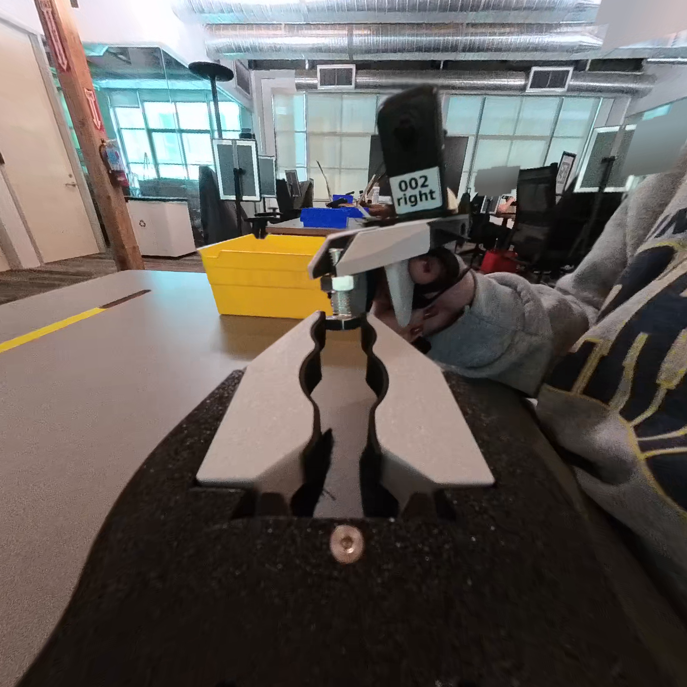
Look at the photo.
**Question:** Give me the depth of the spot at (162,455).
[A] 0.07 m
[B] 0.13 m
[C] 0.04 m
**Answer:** [A] 0.07 m

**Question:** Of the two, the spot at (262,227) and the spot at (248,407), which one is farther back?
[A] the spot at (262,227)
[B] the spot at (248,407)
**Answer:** [A] the spot at (262,227)

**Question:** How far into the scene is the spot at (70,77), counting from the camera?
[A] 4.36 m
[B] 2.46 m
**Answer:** [B] 2.46 m

